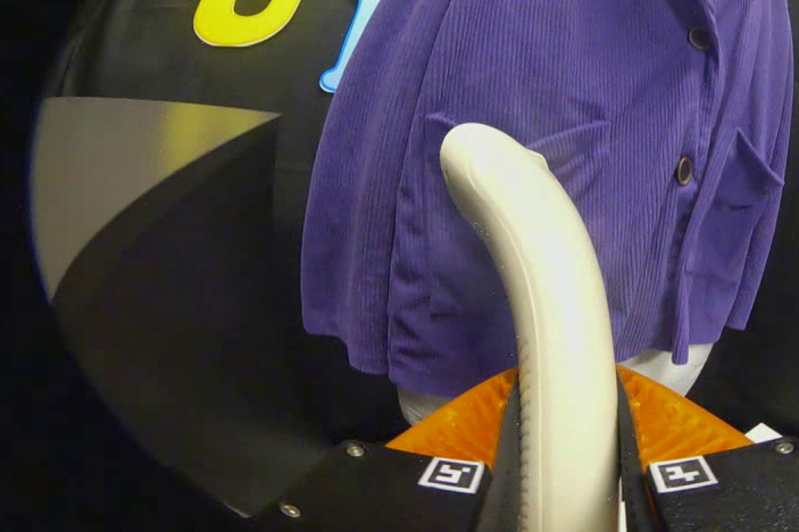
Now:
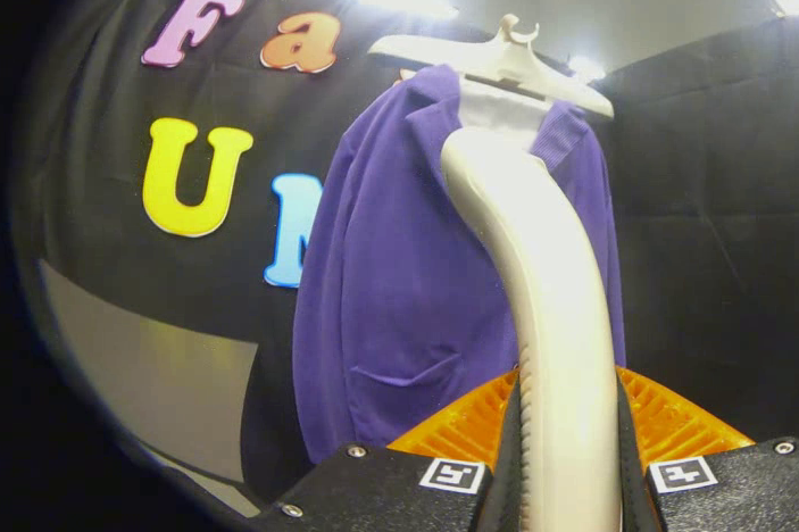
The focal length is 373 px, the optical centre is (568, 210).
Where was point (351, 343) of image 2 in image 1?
[444, 77]
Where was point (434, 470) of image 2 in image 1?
on the gripper
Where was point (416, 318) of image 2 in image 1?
[562, 55]
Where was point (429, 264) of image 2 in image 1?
out of view
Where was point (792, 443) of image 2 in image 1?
on the gripper
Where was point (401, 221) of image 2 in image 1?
out of view
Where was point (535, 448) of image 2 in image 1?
on the gripper
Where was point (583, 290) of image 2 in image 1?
moved
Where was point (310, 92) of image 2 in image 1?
out of view
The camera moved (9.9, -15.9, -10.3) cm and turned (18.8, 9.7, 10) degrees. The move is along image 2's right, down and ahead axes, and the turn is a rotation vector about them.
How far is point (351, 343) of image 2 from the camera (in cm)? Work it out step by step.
Same point in image 1: (444, 77)
Lens distortion: too large to triangulate
Depth by eye ≈ 30.2 cm
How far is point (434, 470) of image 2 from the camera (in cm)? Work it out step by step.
Same point in image 1: it moves with the camera, so can't triangulate
Depth by eye ≈ 6.1 cm
